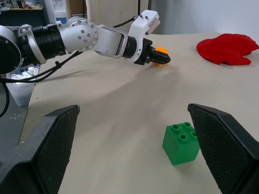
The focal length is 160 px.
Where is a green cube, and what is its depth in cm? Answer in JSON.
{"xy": [182, 143], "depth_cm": 17.4}
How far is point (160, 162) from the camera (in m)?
0.196
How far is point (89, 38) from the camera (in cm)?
28.0
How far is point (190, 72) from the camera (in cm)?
40.9
